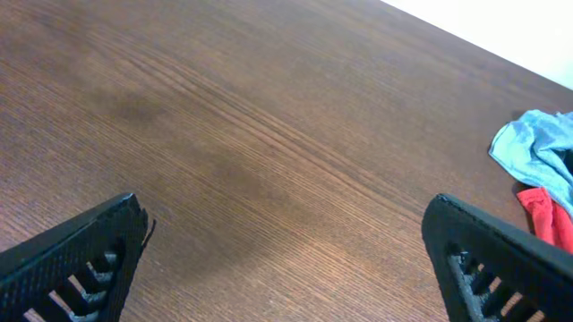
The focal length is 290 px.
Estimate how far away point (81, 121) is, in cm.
26.0
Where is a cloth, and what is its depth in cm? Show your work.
Position in the image: (551, 220)
Opposite edges: (534, 228), (566, 213)
Size in the image = √((566 − 534)² + (228 − 213)²) = 35 px
Real size ≈ 3.6 cm
Distance = focal length × real size ÷ size in the image = 290 × 3.6 ÷ 35 = 29.8 cm
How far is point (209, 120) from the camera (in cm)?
29.3
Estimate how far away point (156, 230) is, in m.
0.22
